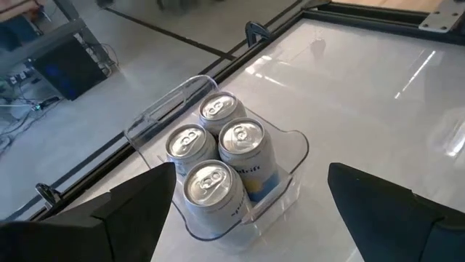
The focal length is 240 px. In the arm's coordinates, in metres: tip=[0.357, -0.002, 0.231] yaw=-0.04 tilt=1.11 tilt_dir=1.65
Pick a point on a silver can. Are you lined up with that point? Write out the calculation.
Silver can: at (219, 204)
Going straight down, the gripper lands: below the picture
Error right in the picture ~ -0.057 m
Error up in the picture ~ 0.048 m
Picture right, in the arm's axes = (cos(yaw), sin(yaw)) = (cos(-0.04), sin(-0.04)) = (0.999, -0.040)
Picture up, in the arm's axes = (-sin(yaw), cos(yaw)) = (0.040, 0.999)
Move = error right * picture right + error up * picture up = -0.057 * (0.999, -0.040) + 0.048 * (0.040, 0.999) = (-0.055, 0.050) m
Target = tip + move = (0.357, -0.002) + (-0.055, 0.050) = (0.302, 0.048) m
Length of the move = sqrt((-0.055)**2 + 0.050**2) = 0.074 m
Lined up (within 0.02 m)? 0.074 >= 0.02, so no
